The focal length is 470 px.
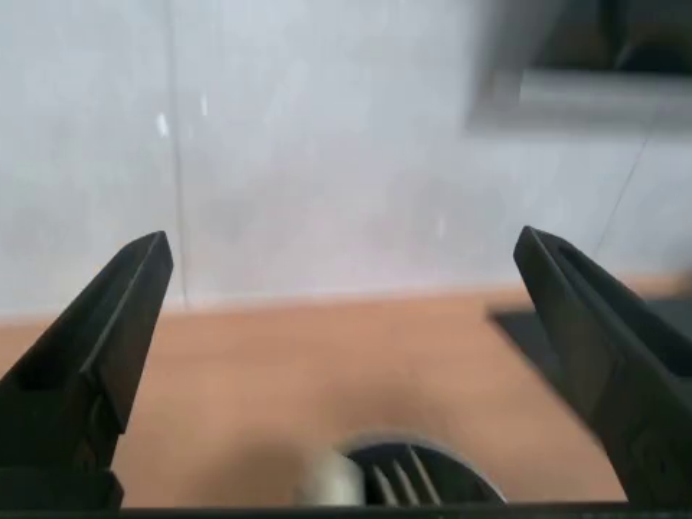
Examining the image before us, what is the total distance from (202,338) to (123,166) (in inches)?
10.15

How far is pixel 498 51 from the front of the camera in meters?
0.65

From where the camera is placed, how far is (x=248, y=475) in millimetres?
484

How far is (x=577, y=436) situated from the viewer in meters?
0.64

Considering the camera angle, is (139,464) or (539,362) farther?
(539,362)

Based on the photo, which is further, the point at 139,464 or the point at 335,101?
the point at 335,101

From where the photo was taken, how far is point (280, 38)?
0.56m

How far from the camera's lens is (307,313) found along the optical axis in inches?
29.49

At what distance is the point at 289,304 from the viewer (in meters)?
0.76

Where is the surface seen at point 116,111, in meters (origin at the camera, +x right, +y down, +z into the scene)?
(-0.282, -0.180, 0.546)

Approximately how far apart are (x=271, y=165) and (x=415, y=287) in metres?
0.36

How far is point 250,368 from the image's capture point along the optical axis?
2.029 feet

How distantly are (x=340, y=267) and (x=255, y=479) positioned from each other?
15.09 inches

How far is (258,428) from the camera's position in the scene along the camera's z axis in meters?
0.54

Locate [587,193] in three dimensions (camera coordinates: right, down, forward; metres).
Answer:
(0.419, -0.114, 0.845)

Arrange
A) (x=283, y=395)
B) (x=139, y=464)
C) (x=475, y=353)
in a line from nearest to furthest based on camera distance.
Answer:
1. (x=139, y=464)
2. (x=283, y=395)
3. (x=475, y=353)

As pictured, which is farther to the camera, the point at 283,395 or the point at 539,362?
the point at 539,362

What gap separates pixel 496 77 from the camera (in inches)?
26.37

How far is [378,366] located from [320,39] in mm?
446

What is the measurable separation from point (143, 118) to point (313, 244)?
308 millimetres

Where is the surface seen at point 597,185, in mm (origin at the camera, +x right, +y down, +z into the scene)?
(435, -129, 842)

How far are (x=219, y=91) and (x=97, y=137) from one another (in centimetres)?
16.3

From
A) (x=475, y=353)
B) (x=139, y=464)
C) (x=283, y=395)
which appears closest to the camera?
(x=139, y=464)
